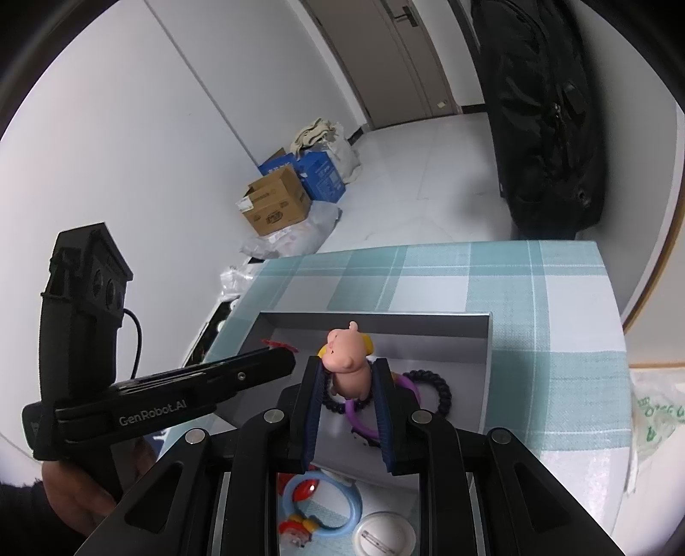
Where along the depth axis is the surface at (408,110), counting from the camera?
187.1 centimetres
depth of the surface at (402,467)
6.5 centimetres
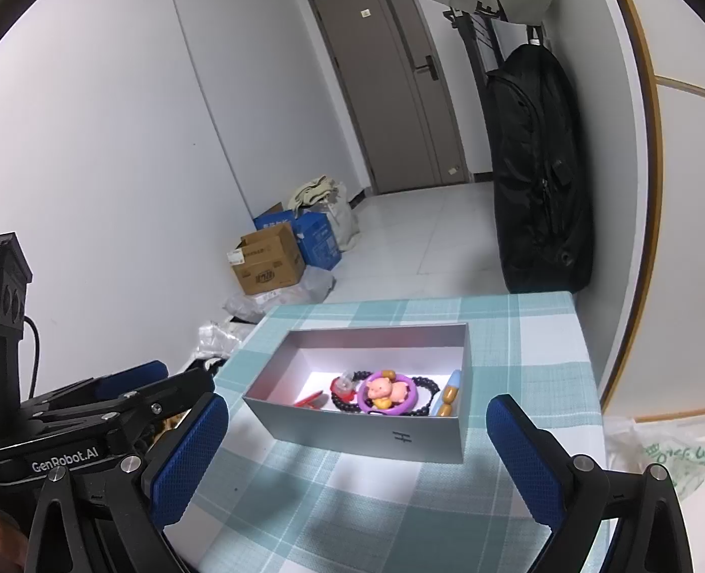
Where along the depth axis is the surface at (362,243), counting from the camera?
178.5 centimetres
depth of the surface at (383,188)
263.9 centimetres
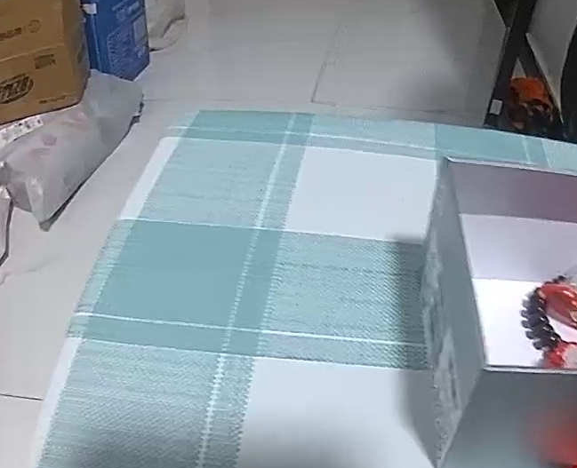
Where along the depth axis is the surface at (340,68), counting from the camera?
136.0 centimetres
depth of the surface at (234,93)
126.0 centimetres
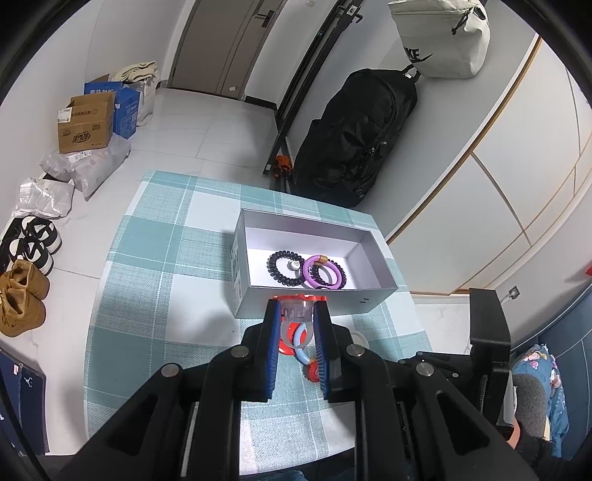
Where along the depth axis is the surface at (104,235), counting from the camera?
59.3 centimetres
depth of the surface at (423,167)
43.7 centimetres
